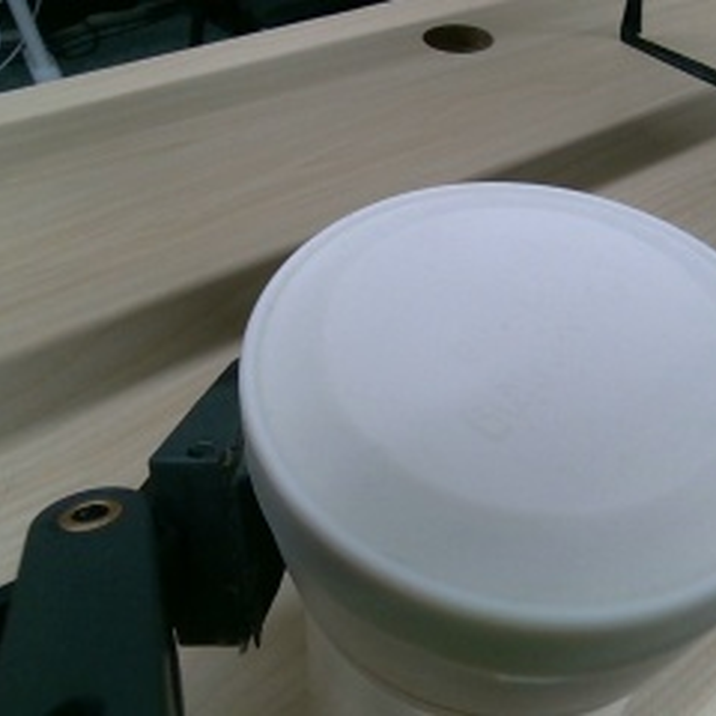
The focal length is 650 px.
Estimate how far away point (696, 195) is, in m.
0.330
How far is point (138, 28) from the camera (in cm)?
195.7
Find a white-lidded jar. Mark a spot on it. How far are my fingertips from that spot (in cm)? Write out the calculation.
Where the fingertips would meet: pixel (490, 401), depth ≈ 11.4 cm
White-lidded jar: pixel (526, 434), depth ≈ 6.6 cm
Ahead = object depth - fingertip depth = 6.6 - 11.4 = -4.8 cm
Right of the fingertips ≈ 0.0 cm
Down from the fingertips ≈ 0.0 cm
Distance = √(ahead² + right² + down²) = √((-4.8)² + 0.0² + 0.0²) = 4.8 cm
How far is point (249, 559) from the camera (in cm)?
7.7
